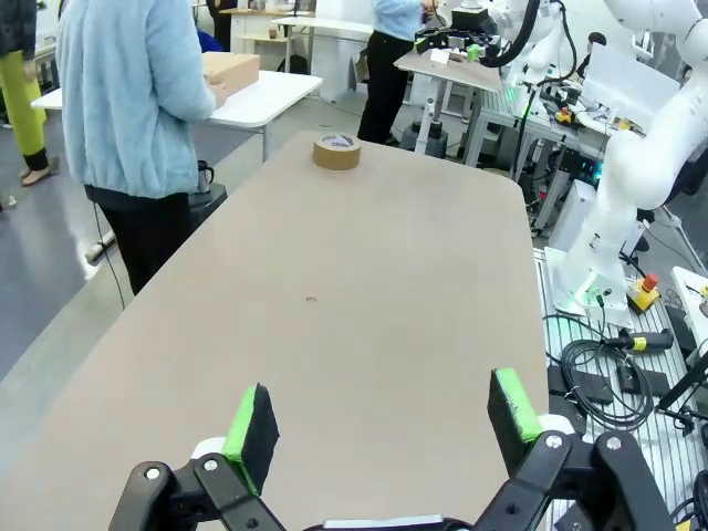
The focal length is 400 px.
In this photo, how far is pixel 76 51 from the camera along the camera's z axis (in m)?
0.57

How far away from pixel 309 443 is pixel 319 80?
142.5cm

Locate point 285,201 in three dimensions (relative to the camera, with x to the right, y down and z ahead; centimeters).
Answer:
(-12.5, -13.1, 75.0)

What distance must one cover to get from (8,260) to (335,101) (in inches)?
132.05

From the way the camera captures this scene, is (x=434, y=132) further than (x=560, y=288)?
Yes

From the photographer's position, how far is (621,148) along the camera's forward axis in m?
0.67

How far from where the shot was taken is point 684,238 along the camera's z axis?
3.01 meters

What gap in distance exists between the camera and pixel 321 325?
21.09 inches

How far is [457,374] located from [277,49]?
4100mm

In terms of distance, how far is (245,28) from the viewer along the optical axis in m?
3.63

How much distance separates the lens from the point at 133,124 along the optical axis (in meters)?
0.67

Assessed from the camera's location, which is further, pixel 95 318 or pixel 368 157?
pixel 95 318

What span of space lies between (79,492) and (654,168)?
3.263 feet

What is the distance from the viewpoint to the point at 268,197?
2.478ft

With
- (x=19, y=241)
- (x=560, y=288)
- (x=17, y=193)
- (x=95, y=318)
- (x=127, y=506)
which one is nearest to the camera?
(x=127, y=506)

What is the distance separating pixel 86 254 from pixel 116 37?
5.143 feet

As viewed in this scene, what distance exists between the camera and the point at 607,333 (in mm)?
783

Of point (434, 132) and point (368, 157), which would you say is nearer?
point (368, 157)

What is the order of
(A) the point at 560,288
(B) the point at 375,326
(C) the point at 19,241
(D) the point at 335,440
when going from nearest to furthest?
(D) the point at 335,440 → (B) the point at 375,326 → (A) the point at 560,288 → (C) the point at 19,241

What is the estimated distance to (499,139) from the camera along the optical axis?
2.81 m

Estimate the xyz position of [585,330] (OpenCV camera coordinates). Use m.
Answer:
(0.528, 0.134, 0.791)

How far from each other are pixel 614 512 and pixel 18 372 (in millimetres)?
1892

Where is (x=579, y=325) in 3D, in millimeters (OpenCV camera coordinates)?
(514, 124, 800)
